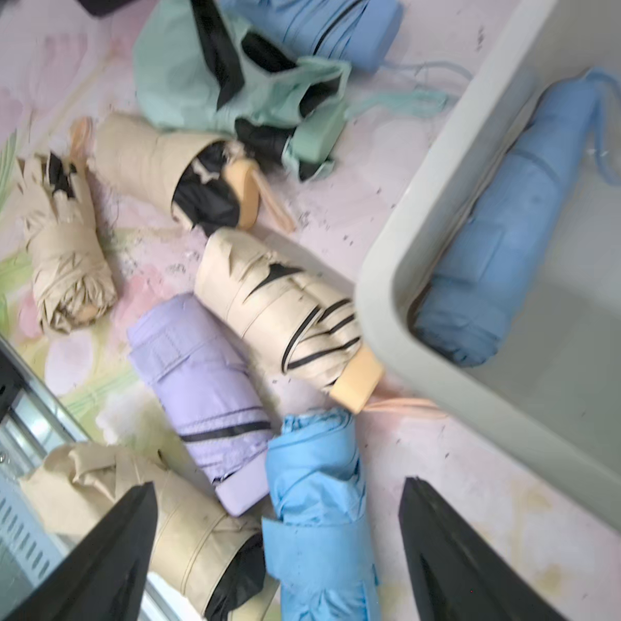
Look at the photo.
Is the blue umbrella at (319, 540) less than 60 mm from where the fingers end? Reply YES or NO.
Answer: NO
